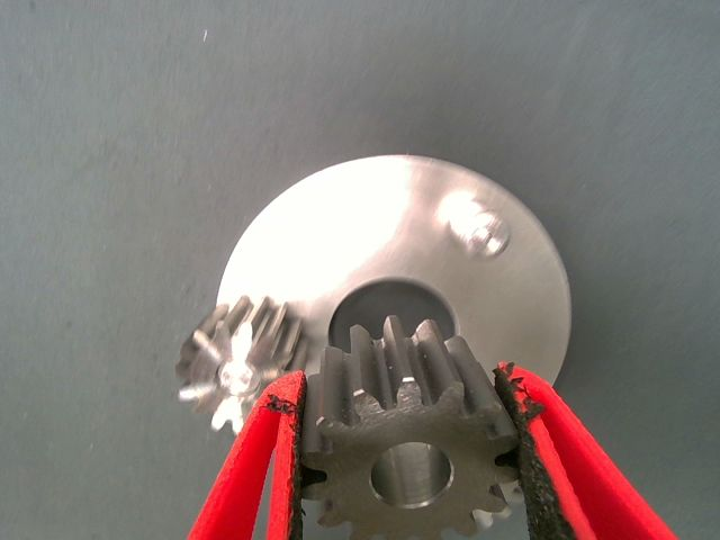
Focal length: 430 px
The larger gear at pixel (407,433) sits 0.076 m from the camera.
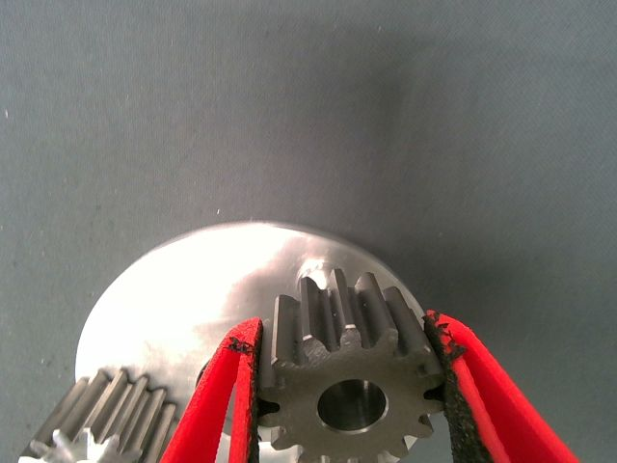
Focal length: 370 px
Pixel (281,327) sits 0.085 m from the camera.
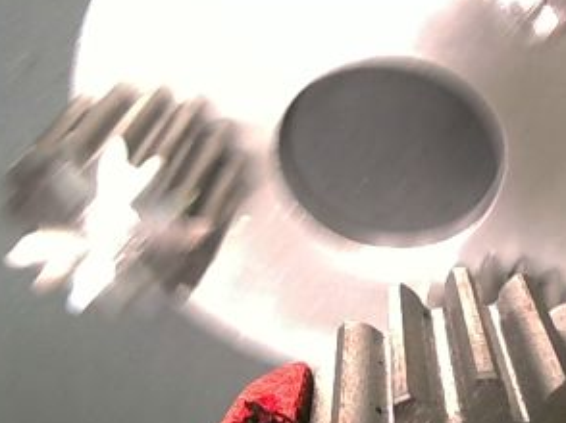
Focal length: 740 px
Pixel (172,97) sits 0.162 m from the camera.
